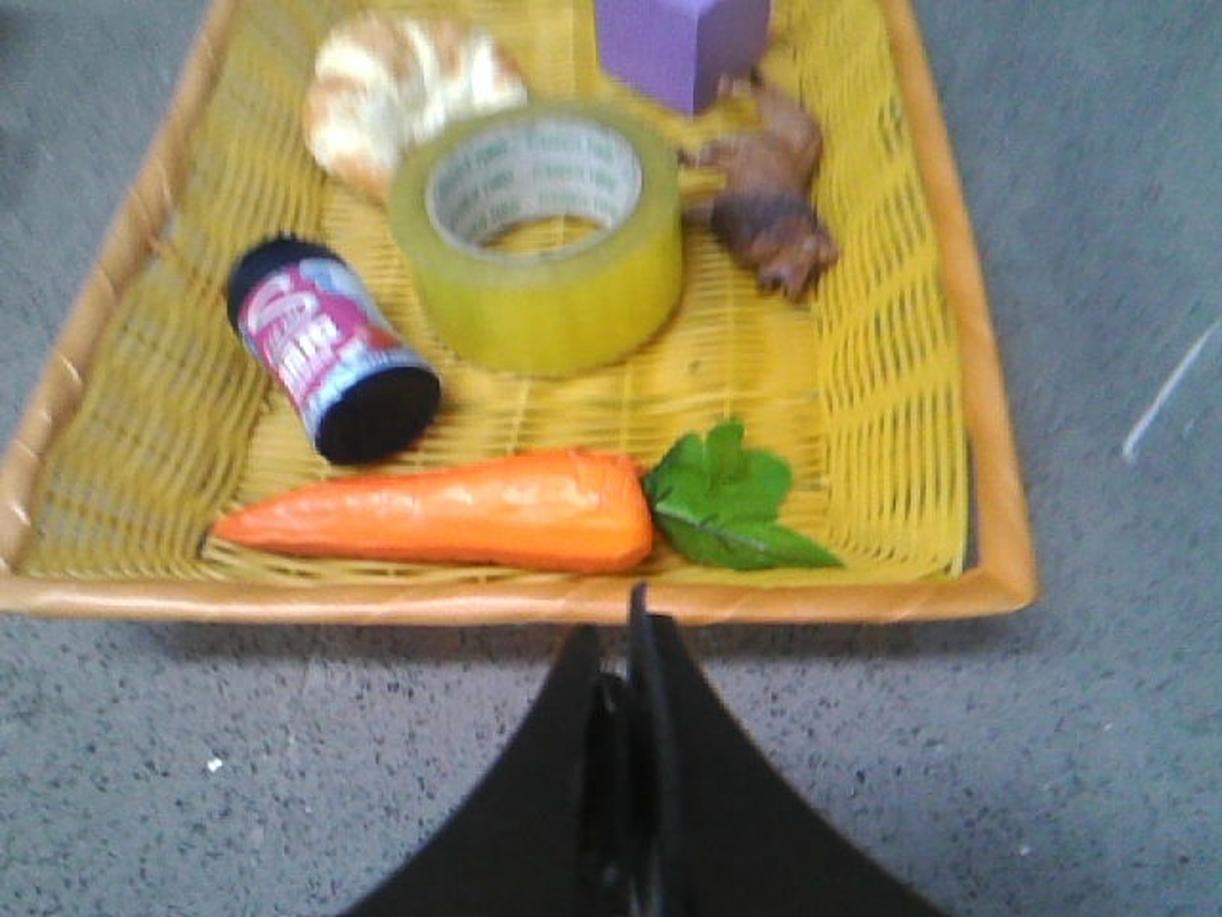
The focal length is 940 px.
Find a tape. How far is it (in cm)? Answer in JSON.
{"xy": [562, 310], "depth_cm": 33.1}
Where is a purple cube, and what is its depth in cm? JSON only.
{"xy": [669, 48], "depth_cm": 41.7}
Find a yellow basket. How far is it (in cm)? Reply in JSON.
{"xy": [155, 428], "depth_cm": 31.2}
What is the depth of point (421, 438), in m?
0.34
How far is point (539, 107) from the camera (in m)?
0.38
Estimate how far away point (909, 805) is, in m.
0.28
